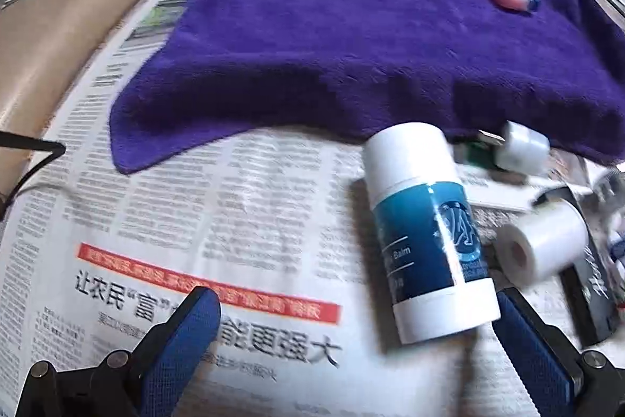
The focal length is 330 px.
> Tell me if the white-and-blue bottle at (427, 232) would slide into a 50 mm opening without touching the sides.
yes
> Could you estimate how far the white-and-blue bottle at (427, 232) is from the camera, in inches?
about 3.9 in
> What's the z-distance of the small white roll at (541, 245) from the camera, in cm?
about 10.3 cm
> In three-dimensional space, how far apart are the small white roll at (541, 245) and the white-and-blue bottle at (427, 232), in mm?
about 45 mm
